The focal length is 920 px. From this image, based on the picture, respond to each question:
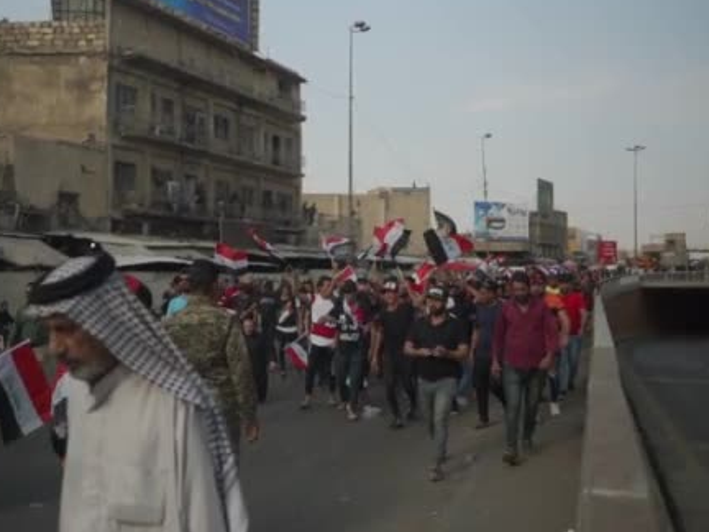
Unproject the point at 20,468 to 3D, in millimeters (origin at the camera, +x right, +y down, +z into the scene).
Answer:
(-3063, 1860, 8381)

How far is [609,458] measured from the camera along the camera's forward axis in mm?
5309

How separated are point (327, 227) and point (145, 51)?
2177cm

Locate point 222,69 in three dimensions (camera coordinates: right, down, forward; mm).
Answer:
(-6916, -10265, 48118)

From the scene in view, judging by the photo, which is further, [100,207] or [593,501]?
[100,207]

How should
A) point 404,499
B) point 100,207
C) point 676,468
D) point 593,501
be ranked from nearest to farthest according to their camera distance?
point 593,501, point 404,499, point 676,468, point 100,207

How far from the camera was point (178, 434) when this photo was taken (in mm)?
2624

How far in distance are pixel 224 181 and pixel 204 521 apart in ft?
151

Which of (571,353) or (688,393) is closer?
(571,353)

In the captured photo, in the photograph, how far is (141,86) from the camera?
41.1 meters

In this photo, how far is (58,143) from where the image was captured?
3490 centimetres

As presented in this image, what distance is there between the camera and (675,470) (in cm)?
1013

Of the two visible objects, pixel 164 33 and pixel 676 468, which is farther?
pixel 164 33

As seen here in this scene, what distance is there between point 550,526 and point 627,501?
243cm

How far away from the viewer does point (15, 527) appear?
253 inches

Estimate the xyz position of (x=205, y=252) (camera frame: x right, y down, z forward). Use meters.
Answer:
(-5.52, -0.52, 34.18)

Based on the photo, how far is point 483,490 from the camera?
7785 millimetres

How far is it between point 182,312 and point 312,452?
15.1ft

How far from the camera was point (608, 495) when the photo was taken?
14.7 feet

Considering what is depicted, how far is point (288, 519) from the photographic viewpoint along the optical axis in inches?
271

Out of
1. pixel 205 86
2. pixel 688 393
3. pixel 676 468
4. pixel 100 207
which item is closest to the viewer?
pixel 676 468

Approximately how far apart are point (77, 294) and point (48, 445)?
7.39 m

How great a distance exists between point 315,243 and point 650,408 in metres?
42.9
